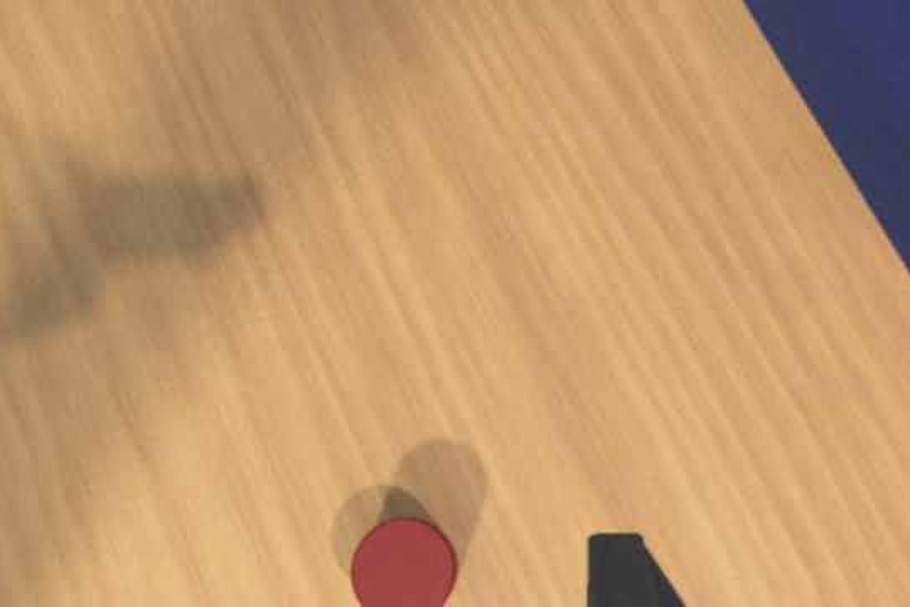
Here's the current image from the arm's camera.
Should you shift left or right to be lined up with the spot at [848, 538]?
right
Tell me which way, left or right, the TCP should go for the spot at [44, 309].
left
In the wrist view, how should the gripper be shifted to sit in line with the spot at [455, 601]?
0.1 in to the right, 7.5 in down
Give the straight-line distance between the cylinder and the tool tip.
10.4 in
